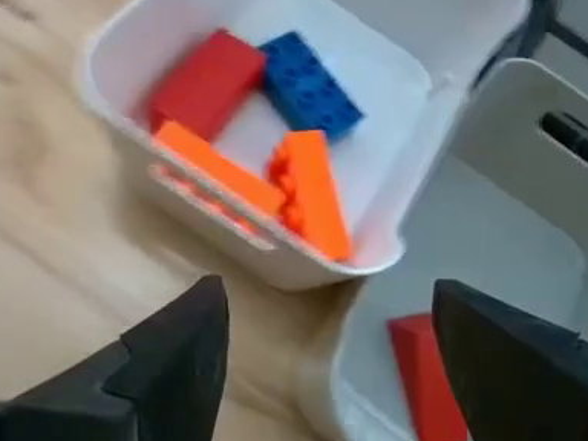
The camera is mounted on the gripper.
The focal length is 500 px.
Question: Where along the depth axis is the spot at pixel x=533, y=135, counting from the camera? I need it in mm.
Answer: about 276 mm

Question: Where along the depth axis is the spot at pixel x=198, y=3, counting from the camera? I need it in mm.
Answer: about 251 mm

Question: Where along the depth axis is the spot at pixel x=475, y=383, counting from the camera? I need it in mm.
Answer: about 89 mm

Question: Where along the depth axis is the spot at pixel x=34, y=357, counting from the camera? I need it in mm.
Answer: about 214 mm

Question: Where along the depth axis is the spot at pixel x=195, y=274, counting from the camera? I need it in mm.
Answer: about 244 mm

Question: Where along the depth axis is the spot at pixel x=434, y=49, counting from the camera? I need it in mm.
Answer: about 296 mm

